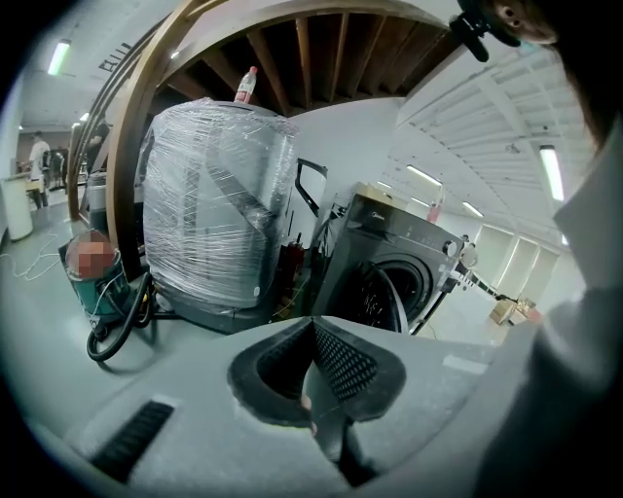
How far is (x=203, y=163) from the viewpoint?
399mm

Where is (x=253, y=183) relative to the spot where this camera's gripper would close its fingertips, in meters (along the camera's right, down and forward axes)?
(-0.215, -0.272, 0.371)

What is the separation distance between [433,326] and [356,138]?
9.324 feet

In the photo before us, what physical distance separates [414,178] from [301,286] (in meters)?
5.06

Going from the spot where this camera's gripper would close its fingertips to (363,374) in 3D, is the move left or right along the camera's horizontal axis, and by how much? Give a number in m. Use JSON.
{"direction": "right", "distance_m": 0.018}

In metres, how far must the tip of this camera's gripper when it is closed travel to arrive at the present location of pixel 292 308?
1.01

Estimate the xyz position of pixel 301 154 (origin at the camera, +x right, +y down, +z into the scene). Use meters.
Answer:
(-0.128, -1.079, 1.586)

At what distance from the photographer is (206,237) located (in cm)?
47.7

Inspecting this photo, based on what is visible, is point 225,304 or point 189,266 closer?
point 189,266

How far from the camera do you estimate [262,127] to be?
0.41 meters

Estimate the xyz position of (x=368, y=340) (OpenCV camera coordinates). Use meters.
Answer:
(0.032, 0.055, 0.072)

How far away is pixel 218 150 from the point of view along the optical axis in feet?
1.30

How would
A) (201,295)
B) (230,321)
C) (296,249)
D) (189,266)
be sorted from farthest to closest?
(296,249) → (230,321) → (201,295) → (189,266)

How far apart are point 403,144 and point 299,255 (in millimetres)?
3586

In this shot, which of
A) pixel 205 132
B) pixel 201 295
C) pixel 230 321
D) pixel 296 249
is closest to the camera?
pixel 205 132

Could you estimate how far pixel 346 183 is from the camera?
5.737ft

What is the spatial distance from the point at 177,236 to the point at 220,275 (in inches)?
9.20

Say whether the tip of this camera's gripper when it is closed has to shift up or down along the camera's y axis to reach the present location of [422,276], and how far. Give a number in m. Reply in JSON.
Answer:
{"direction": "down", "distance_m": 0.089}

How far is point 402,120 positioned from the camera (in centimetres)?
161.6

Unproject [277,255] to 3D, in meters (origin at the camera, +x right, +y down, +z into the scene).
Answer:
(-0.187, 0.058, 0.794)

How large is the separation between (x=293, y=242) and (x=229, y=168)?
2.227ft

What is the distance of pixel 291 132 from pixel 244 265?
55.6cm

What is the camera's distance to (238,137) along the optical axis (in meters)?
0.40

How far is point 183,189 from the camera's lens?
0.41m

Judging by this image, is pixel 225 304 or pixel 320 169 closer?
pixel 225 304

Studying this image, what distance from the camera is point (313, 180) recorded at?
4.163 feet

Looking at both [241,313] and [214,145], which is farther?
[241,313]
